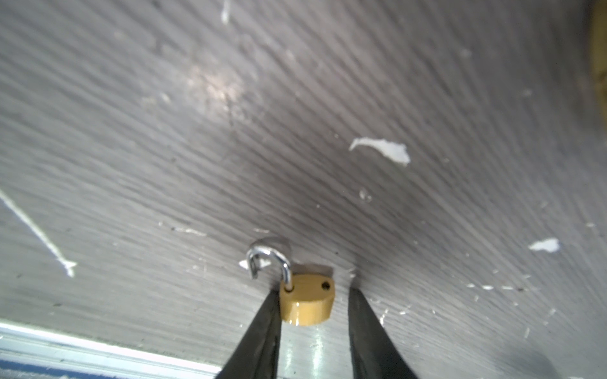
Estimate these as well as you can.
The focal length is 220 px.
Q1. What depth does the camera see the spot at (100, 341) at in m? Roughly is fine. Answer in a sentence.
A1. The spot at (100, 341) has a depth from the camera of 0.13 m.

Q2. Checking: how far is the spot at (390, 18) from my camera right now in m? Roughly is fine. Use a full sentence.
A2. The distance between the camera and the spot at (390, 18) comes out to 0.04 m.

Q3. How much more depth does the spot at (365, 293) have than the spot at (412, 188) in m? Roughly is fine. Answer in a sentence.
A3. The front-to-back separation from the spot at (412, 188) back to the spot at (365, 293) is 0.04 m.

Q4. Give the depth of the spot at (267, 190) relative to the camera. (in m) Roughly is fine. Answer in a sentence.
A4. Measured from the camera, the spot at (267, 190) is 0.06 m away.

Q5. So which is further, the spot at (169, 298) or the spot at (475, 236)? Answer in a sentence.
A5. In terms of distance to the camera, between the spot at (169, 298) and the spot at (475, 236) the larger belongs to the spot at (169, 298).

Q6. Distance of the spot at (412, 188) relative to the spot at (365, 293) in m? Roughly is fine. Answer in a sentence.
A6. The distance separating the spot at (365, 293) and the spot at (412, 188) is roughly 0.06 m.

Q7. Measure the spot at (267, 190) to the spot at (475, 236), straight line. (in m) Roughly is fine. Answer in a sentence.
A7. Taking depth into account, the spot at (267, 190) and the spot at (475, 236) are 0.07 m apart.

